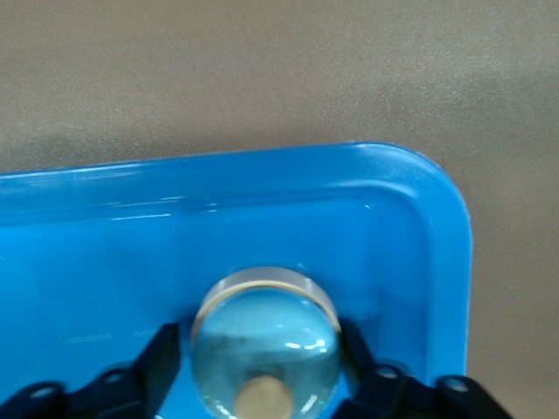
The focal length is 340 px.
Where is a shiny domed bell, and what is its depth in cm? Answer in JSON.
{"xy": [264, 345], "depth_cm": 12.0}
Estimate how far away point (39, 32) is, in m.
0.13
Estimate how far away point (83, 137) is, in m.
0.14
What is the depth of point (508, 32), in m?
0.12
